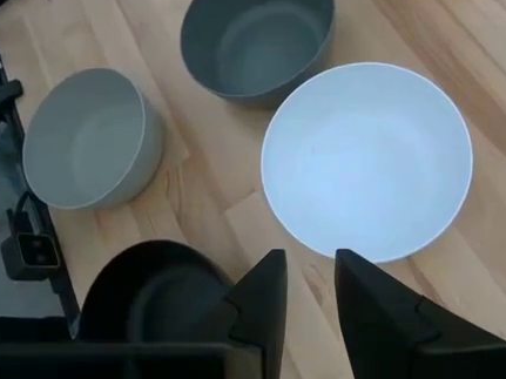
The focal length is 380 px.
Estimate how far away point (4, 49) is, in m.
0.563
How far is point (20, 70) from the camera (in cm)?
54.2
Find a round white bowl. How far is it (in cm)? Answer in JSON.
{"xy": [368, 154], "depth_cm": 35.2}
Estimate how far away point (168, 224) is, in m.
0.413
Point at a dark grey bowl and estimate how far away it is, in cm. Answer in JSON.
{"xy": [257, 26], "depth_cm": 43.3}
